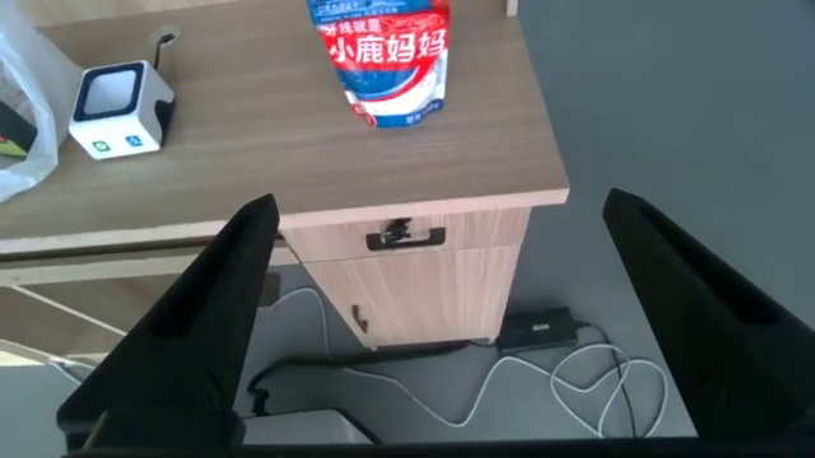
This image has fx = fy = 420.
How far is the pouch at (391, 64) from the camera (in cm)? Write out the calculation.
Physical span ~ 13.5 cm
Opposite edges: (333, 64), (447, 64)
Span in the image = 447 - 333 = 114 px
Depth = focal length * physical span / span in the image = 420 * 13.5 / 114 = 49.7 cm
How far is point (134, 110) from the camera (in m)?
0.524
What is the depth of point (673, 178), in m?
1.343
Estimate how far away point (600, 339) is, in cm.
106.4
